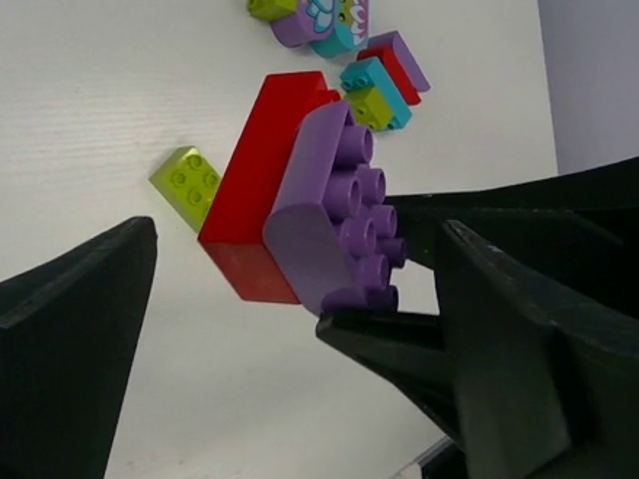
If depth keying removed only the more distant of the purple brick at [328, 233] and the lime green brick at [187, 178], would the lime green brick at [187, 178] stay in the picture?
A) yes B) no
B
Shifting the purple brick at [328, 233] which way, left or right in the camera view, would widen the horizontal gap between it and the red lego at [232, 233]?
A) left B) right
B
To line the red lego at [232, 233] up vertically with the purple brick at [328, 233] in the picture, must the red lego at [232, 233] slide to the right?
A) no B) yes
B
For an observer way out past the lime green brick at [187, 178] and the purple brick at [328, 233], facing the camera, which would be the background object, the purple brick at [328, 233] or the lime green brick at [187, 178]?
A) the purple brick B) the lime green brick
A
